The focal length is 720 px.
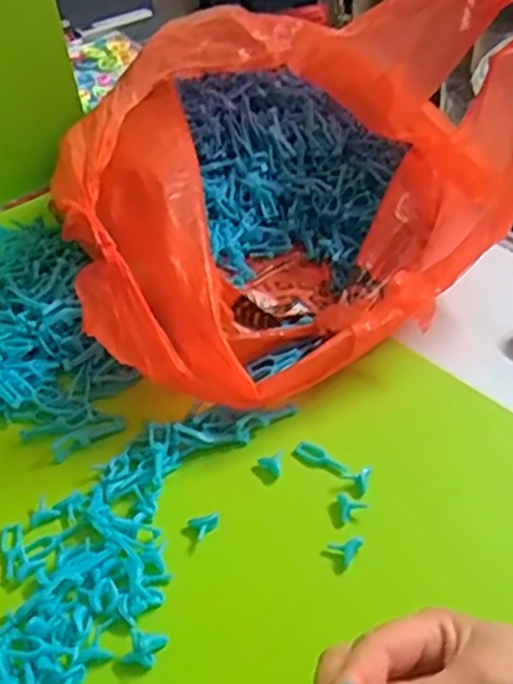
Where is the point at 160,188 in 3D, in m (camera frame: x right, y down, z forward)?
(-0.067, -0.108, 0.515)

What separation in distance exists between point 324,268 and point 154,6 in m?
1.153

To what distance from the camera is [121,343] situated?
0.467 metres

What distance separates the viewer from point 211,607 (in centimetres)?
39.1

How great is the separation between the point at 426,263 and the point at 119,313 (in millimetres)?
260

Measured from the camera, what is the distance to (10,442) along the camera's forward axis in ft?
1.589

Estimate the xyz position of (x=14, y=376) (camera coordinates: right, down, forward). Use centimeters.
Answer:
(-17.0, 2.5, 51.1)

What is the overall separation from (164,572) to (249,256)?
0.296m

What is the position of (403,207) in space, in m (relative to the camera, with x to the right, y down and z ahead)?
(0.117, -0.107, 0.574)

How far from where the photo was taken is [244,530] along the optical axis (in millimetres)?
427

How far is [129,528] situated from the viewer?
42.3 centimetres

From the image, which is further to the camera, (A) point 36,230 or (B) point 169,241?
(A) point 36,230

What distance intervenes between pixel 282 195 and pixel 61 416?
0.901ft

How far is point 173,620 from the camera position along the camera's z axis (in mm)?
385

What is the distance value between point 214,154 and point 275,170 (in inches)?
2.17

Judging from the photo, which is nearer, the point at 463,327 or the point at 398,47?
the point at 463,327

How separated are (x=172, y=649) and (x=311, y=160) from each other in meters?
0.428

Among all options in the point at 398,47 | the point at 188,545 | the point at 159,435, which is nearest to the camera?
the point at 188,545

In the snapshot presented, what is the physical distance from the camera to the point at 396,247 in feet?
1.854

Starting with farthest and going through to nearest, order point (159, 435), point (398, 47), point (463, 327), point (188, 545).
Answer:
point (398, 47) → point (463, 327) → point (159, 435) → point (188, 545)

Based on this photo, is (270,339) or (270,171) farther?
(270,171)

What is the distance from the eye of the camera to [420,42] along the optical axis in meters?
0.591

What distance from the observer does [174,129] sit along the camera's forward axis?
57.0 centimetres
